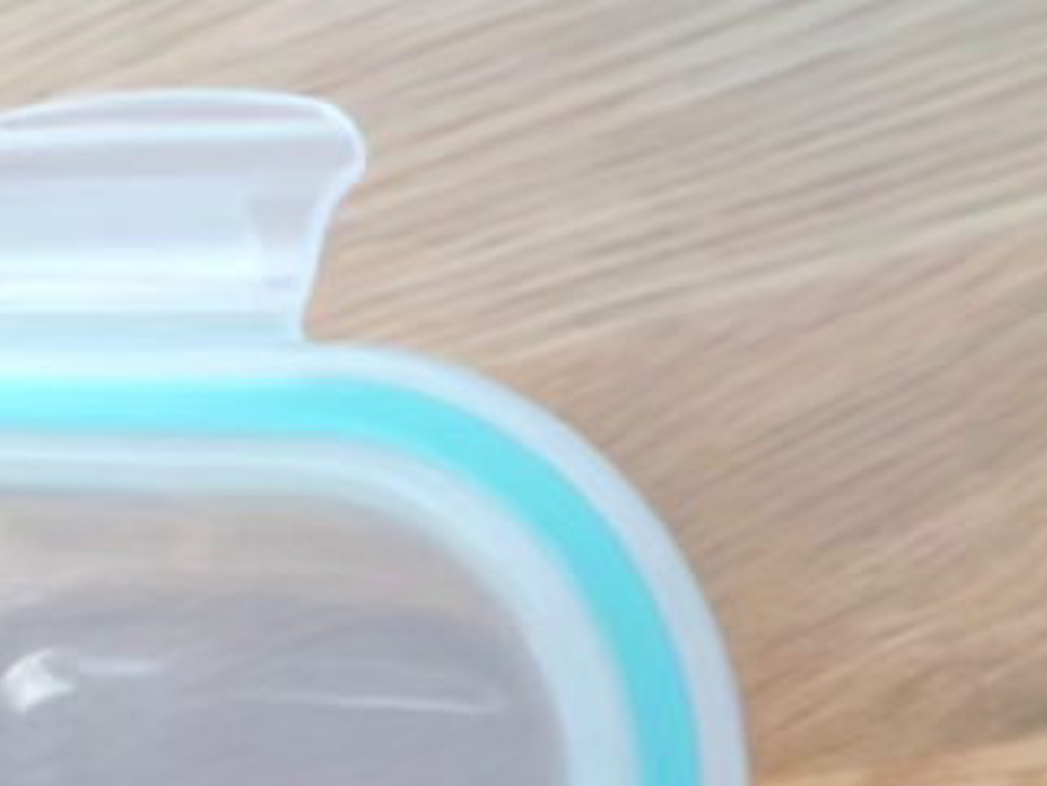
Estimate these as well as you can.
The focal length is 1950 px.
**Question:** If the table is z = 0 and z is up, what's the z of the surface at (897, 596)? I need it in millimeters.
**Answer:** 0 mm

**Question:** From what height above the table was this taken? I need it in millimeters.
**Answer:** 214 mm

